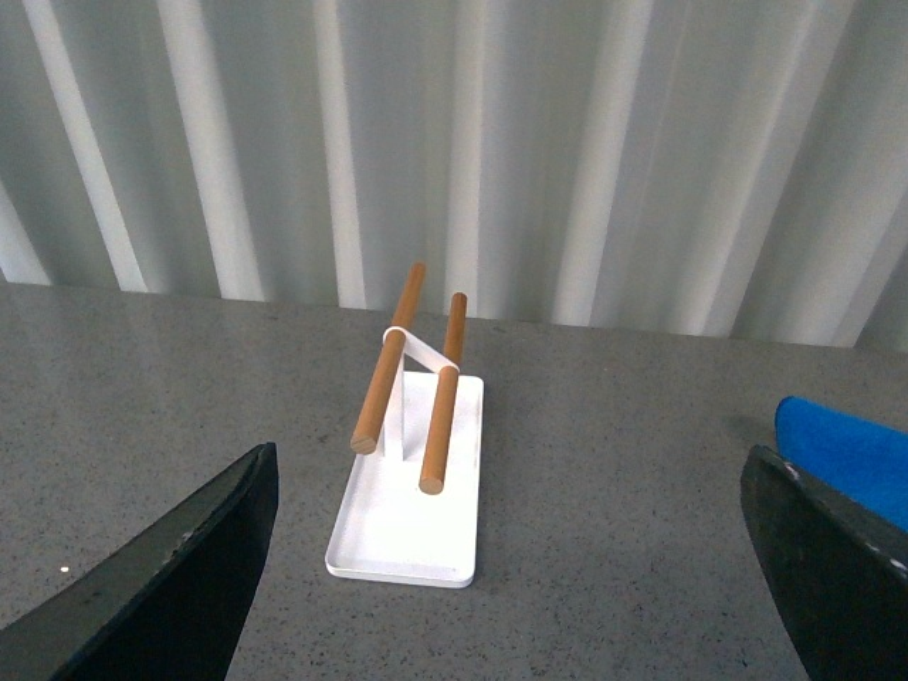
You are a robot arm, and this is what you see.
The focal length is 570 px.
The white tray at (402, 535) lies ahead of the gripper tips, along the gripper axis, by 9 in.
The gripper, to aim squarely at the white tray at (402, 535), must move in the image down.
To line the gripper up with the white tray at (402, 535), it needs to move 2 in left.
